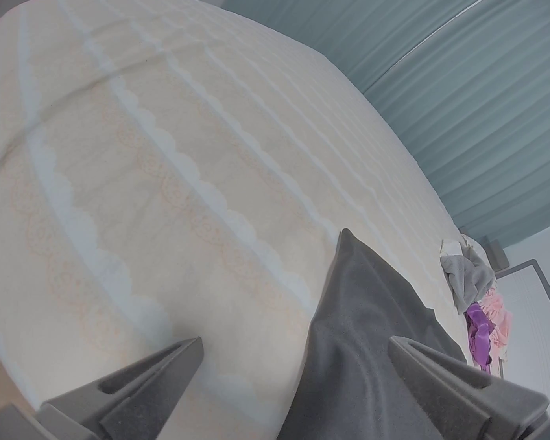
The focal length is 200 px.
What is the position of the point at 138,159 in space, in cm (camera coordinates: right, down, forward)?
(-8.9, -4.1, 11.9)

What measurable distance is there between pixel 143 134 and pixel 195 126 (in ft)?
0.15

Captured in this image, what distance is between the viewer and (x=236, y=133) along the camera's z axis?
186 mm

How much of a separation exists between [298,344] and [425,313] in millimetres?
191

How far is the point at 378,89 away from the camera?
1.21 metres

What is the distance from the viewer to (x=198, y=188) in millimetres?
134

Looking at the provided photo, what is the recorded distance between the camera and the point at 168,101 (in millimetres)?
159

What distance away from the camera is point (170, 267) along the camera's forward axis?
10.0 centimetres

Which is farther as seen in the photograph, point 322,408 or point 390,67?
point 390,67

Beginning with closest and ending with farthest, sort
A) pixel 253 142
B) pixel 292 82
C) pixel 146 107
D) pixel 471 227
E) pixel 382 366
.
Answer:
pixel 382 366, pixel 146 107, pixel 253 142, pixel 292 82, pixel 471 227

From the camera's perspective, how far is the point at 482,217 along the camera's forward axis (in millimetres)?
1136

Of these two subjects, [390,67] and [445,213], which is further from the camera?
[390,67]

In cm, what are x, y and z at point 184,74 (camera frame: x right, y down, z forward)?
(-10.0, -15.9, 19.1)

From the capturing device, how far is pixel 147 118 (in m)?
0.14

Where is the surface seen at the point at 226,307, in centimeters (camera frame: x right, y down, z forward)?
(-2.7, 4.7, 10.5)

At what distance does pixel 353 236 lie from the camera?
0.608 ft

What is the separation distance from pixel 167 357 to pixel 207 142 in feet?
0.49

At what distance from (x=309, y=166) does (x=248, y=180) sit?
0.300ft

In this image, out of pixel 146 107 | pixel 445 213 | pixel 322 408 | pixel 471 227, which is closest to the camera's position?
pixel 322 408

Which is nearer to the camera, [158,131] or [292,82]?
[158,131]

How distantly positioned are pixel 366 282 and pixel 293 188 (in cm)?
10.8

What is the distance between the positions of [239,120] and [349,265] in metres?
0.17

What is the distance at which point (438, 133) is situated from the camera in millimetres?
1116
